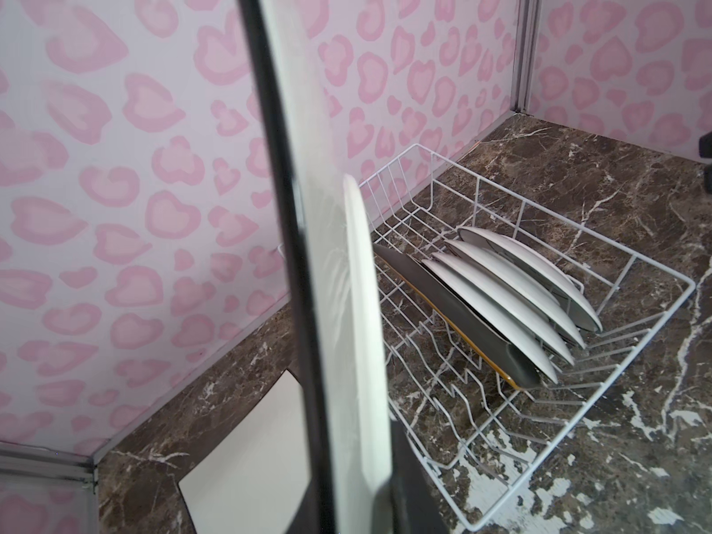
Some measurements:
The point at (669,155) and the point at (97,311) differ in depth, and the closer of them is the point at (97,311).
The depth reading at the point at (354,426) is 6.4 centimeters.
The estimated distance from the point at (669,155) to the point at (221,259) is 83.0 centimeters.
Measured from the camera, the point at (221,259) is 52.8 centimeters away.
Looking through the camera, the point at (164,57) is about 36.7 centimeters away.
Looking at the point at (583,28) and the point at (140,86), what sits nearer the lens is the point at (140,86).
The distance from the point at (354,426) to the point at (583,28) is 85.2 centimeters.
